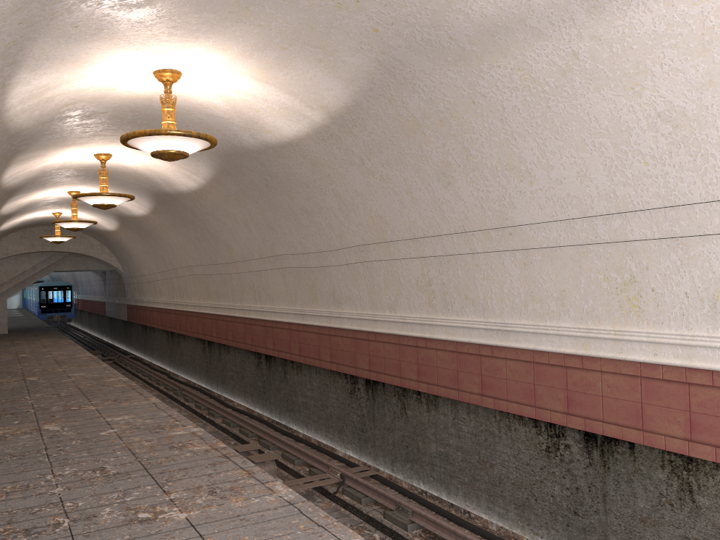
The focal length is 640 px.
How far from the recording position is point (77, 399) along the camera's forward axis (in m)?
9.91

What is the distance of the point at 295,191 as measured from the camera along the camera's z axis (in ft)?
31.0

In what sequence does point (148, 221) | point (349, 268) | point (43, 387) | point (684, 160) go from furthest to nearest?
1. point (148, 221)
2. point (43, 387)
3. point (349, 268)
4. point (684, 160)

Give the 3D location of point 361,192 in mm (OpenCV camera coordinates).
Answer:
(18, -972, 8098)

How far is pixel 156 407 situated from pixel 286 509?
475 centimetres

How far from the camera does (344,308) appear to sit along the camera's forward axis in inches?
379

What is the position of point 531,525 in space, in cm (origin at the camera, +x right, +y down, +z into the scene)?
(173, 258, 647)

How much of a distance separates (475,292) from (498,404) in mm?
1196

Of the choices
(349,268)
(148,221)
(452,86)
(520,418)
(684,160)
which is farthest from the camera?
(148,221)

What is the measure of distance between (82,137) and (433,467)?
688 centimetres

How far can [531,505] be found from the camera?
647 centimetres

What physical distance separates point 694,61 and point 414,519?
5201 mm

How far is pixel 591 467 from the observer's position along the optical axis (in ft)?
19.0

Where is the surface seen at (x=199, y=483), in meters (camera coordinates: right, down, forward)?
(-1.39, 1.84, 5.53)

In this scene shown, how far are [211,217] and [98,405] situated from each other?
4.88 m

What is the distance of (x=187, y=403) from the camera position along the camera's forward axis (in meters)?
14.7

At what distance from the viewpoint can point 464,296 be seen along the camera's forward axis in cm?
710

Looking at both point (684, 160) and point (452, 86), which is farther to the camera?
point (452, 86)

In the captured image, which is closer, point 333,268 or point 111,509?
point 111,509

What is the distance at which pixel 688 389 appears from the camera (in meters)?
4.86

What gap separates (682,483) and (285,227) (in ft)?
23.3

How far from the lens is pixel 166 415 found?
27.7 ft

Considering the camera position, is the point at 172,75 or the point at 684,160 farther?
the point at 172,75
